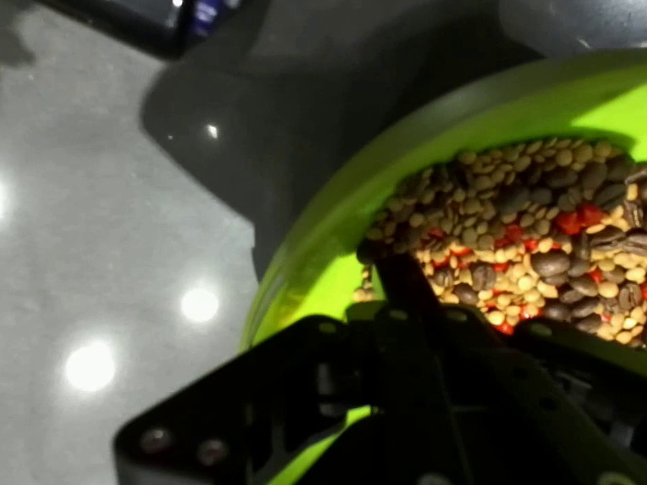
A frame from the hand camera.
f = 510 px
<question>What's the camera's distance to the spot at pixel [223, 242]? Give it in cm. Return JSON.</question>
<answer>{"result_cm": 19.4}</answer>
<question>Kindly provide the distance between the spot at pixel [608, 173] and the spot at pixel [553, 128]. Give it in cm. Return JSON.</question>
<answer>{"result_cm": 2.9}</answer>
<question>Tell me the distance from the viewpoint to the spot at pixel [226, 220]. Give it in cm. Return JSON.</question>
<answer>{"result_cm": 18.9}</answer>
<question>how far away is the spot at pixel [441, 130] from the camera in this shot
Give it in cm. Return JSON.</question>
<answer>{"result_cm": 13.6}</answer>
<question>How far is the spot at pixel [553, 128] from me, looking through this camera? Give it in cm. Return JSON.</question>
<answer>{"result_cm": 16.8}</answer>
